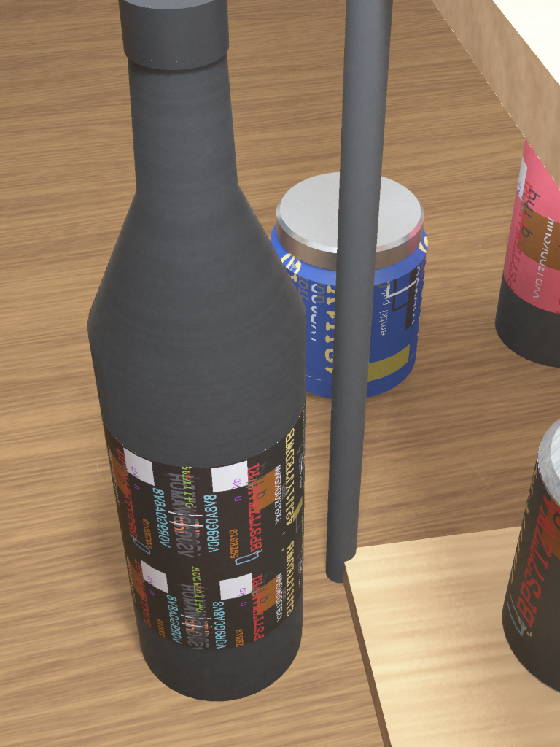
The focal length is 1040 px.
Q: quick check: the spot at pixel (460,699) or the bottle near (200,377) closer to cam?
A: the bottle near (200,377)
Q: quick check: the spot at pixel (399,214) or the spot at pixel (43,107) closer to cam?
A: the spot at pixel (399,214)
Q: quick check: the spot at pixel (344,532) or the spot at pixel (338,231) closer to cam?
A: the spot at pixel (338,231)
